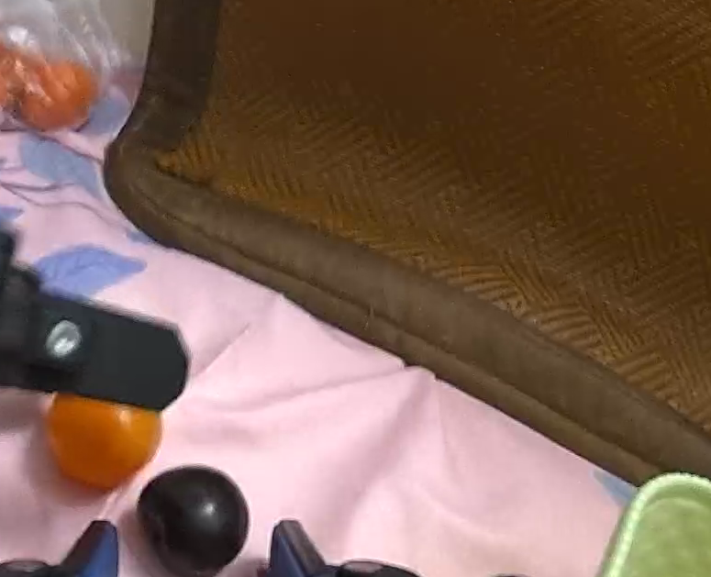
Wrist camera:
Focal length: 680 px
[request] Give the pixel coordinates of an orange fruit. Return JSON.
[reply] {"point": [105, 449]}
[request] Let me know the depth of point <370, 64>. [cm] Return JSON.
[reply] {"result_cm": 28}
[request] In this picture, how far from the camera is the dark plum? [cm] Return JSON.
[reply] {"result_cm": 15}
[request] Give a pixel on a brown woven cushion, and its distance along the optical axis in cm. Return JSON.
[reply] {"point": [573, 108], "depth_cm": 26}
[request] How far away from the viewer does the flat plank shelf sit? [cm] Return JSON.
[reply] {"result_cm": null}
